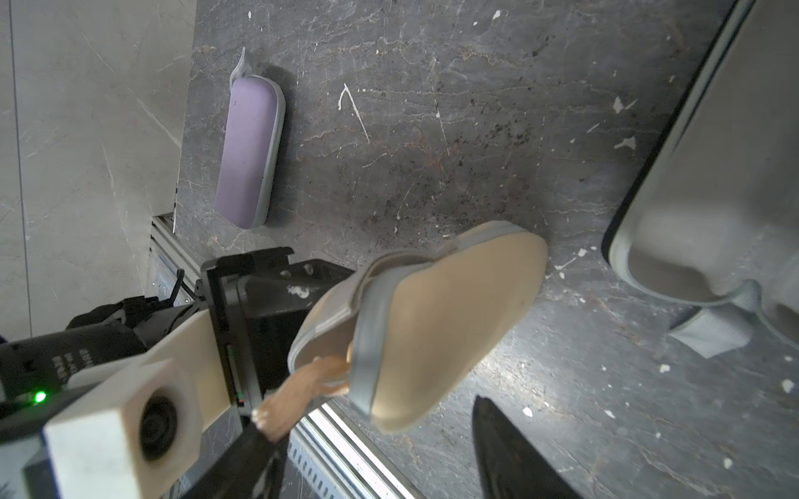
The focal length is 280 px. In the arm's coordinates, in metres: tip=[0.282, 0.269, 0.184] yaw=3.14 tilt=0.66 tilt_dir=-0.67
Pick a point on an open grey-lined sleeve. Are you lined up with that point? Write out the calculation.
Open grey-lined sleeve: pixel (708, 173)
Going straight down, the gripper lands at: (491, 299)
Gap right in the picture ≈ 0.124 m
Gap up in the picture ≈ 0.090 m
Picture right, in the arm's axes = (cos(yaw), sin(yaw)) = (cos(3.14), sin(3.14)) = (-1.000, 0.002)
Picture up, in the arm's axes = (-sin(yaw), cos(yaw)) = (-0.002, -1.000)
Move = gap right · picture right + gap up · picture up = 0.124 · (-1.000, 0.002) + 0.090 · (-0.002, -1.000) = (-0.124, -0.090) m
Target = tip + move = (0.282, 0.269) + (-0.124, -0.090) = (0.158, 0.179) m
Distance to move = √((-0.124)² + (-0.090)²) = 0.153 m
Lined up (within 0.02 m)? 0.153 ≥ 0.02, so no
